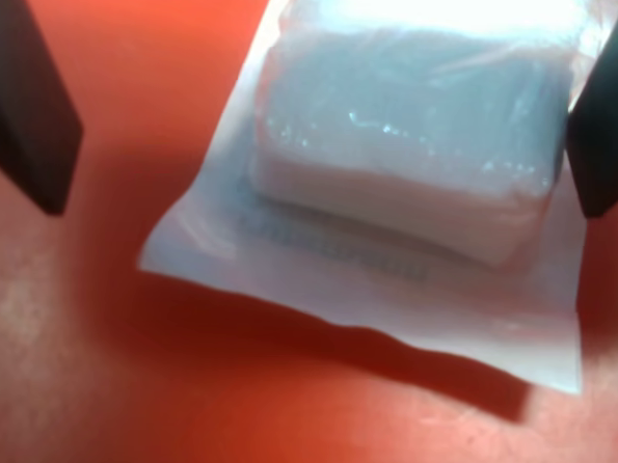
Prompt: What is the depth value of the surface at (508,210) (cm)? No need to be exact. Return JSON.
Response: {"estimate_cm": 10}

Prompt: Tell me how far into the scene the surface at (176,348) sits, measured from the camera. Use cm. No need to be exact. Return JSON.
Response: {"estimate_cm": 11}

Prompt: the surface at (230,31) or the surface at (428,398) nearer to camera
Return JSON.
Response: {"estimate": "surface at (428,398)"}

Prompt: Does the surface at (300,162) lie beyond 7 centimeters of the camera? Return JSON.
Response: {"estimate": true}

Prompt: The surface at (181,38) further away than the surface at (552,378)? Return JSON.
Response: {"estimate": true}

